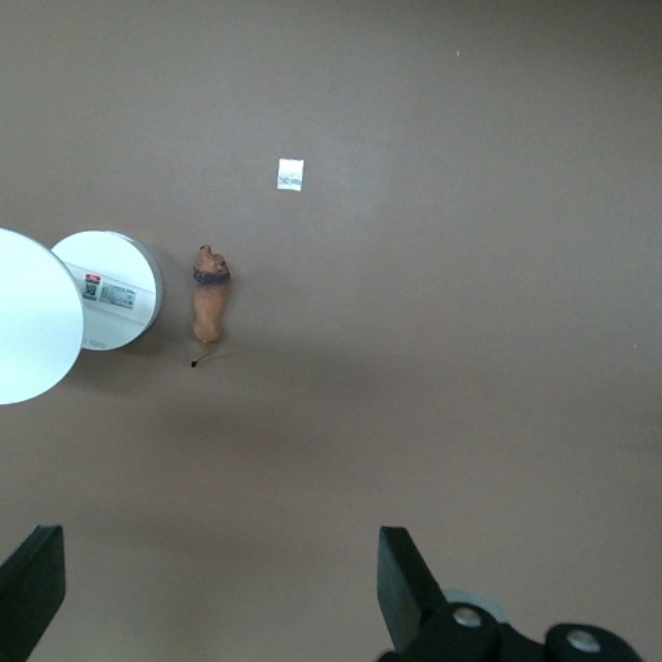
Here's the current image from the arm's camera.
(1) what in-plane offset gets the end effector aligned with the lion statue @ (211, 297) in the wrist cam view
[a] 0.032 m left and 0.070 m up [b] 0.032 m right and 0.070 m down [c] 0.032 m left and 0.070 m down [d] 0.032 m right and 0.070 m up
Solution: [a]
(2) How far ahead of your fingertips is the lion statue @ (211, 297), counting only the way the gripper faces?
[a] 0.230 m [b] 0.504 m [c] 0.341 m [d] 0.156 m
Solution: [c]
